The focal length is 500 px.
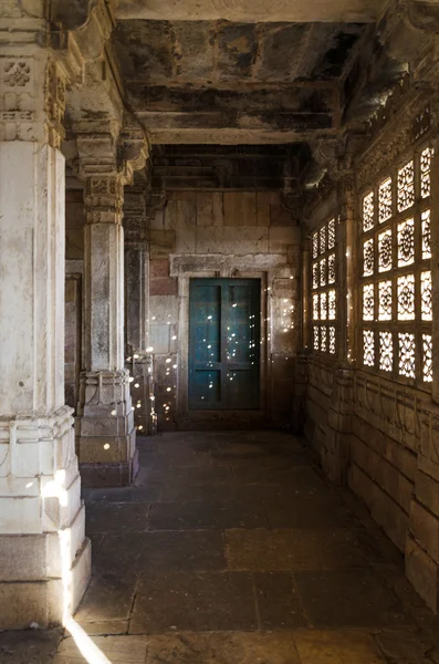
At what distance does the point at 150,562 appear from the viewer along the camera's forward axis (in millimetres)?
3994

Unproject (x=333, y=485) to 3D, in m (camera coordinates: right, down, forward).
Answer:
(1.32, 1.77, 5.82)

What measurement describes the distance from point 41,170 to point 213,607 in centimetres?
305

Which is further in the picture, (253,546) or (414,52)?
(253,546)

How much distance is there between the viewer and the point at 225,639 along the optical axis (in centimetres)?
302

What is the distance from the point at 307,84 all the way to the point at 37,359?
440 cm

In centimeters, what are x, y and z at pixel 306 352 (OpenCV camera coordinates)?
(146, 34, 842)

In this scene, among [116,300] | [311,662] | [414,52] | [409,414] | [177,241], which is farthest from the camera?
[177,241]

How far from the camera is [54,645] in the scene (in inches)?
116

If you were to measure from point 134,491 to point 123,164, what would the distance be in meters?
3.76

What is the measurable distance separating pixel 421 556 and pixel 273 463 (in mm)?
3443

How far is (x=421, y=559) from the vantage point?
347 centimetres

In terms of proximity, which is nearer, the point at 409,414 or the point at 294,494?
the point at 409,414

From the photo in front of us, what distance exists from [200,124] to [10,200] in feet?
10.6

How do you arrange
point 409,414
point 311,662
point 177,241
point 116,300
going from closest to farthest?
point 311,662
point 409,414
point 116,300
point 177,241

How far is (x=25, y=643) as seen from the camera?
9.68 ft

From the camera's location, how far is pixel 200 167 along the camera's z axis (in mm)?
8664

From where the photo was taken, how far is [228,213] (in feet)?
29.0

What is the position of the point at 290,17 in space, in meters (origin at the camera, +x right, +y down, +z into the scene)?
(0.53, -2.36, 3.79)

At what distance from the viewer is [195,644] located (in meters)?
2.97

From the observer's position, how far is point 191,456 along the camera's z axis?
7.19 meters

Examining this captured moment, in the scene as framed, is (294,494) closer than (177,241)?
Yes

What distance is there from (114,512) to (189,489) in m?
1.01
